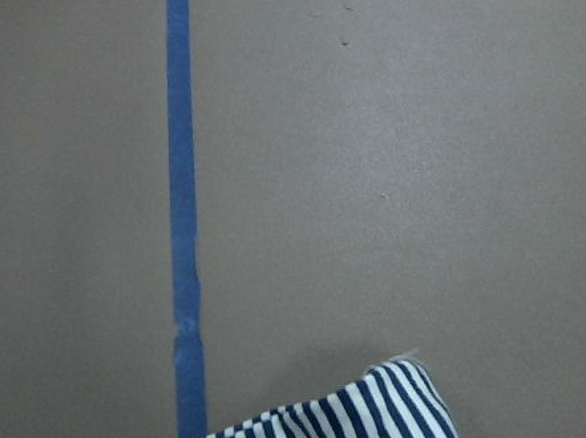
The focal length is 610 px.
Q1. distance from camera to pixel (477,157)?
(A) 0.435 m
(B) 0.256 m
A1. (B) 0.256 m

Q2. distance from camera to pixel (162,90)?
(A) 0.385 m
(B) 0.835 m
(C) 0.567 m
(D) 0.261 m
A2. (D) 0.261 m

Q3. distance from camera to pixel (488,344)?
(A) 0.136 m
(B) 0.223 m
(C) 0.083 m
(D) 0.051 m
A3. (B) 0.223 m

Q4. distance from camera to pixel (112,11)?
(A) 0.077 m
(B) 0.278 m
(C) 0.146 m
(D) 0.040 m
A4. (B) 0.278 m

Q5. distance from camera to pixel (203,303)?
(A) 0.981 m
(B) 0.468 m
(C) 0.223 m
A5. (C) 0.223 m

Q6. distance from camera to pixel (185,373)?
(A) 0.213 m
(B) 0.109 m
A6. (A) 0.213 m

